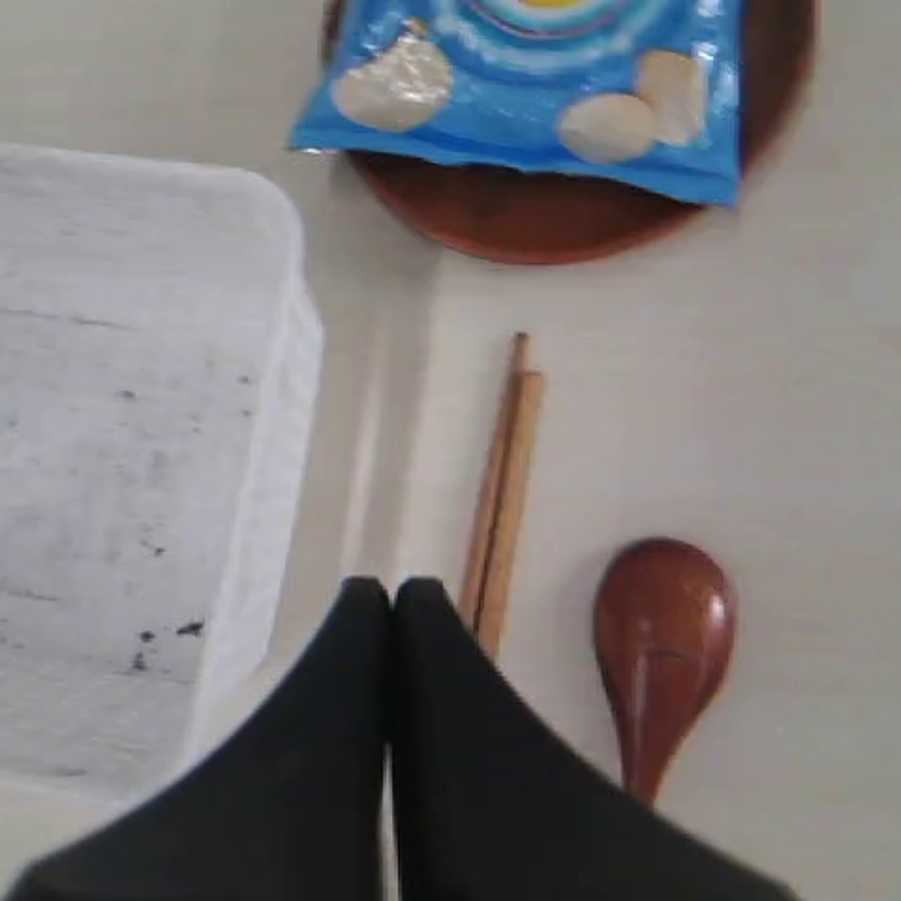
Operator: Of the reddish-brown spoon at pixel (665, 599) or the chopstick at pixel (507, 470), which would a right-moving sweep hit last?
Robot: The reddish-brown spoon
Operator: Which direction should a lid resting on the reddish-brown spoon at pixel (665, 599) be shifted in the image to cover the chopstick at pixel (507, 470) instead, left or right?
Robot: Left
